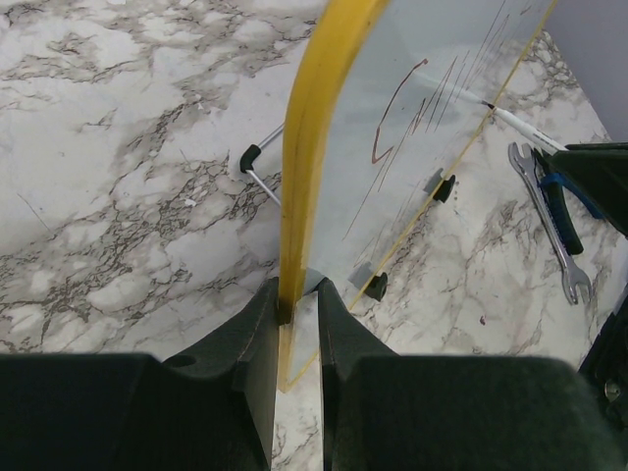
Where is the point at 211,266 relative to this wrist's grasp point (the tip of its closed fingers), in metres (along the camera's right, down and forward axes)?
(-0.076, 0.002, 0.151)

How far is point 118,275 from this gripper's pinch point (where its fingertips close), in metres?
0.18

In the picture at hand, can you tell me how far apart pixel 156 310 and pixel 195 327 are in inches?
1.20

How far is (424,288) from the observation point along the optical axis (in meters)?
0.39

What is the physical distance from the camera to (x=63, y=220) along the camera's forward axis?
0.866ft

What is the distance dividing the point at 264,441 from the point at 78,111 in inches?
11.49

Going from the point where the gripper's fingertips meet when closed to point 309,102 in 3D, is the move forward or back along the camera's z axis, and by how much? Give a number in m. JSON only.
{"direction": "back", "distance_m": 0.084}

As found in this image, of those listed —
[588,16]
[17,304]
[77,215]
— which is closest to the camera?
[17,304]

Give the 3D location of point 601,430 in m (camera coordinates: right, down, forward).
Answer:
(0.023, 0.015, 0.031)

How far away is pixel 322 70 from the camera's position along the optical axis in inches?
2.46

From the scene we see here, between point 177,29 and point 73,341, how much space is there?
0.880 feet

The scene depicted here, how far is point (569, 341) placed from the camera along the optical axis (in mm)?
464

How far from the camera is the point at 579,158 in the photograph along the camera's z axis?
303mm

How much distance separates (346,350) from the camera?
0.267 ft

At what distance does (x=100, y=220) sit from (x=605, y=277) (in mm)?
616

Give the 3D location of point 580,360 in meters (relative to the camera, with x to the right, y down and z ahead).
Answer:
(0.322, 0.148, 0.466)

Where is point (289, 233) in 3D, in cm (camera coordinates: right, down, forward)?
(-0.7, -0.2, 9.3)

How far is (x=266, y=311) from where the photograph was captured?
10.9 centimetres

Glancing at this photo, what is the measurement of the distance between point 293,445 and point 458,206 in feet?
0.98

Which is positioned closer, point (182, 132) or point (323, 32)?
point (323, 32)

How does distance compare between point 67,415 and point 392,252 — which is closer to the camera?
point 67,415

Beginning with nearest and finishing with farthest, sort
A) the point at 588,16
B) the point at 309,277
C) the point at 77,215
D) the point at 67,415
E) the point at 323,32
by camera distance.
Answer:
the point at 67,415, the point at 323,32, the point at 309,277, the point at 77,215, the point at 588,16

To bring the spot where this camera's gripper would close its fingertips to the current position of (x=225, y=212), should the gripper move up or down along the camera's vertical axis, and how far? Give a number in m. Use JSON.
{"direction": "up", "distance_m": 0.041}

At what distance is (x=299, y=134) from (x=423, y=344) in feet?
1.11

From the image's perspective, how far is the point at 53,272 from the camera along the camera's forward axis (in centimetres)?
25.5

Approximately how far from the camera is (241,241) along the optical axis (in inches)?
12.42
